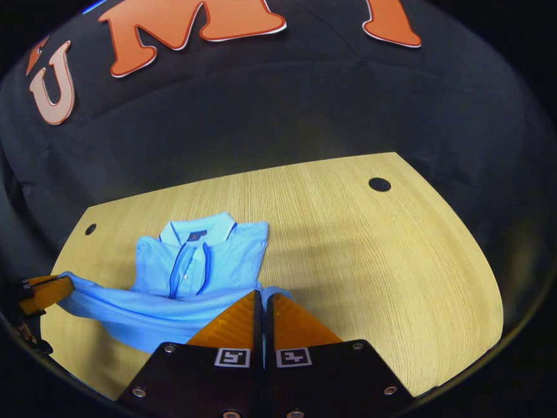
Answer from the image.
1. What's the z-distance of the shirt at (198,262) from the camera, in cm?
31.3 centimetres
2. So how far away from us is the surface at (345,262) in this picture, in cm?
29.6 centimetres
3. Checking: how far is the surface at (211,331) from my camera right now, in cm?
8.6 centimetres
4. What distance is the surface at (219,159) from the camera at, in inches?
18.5 inches
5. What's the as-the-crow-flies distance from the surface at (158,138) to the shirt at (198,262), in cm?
32.7 centimetres
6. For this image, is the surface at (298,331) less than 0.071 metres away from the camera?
nope
